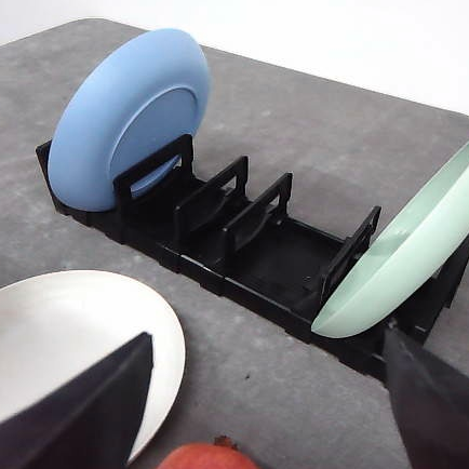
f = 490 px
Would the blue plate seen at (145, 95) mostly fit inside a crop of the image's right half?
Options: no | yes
no
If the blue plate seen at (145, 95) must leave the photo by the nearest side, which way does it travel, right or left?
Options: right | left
left
